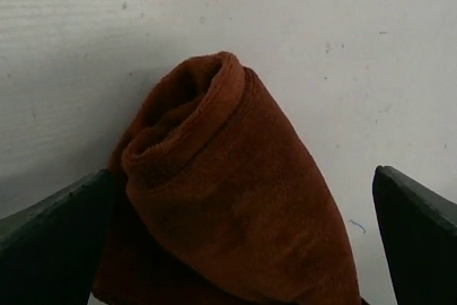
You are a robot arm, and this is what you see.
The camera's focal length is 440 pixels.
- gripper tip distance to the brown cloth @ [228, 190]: 2.4 cm.
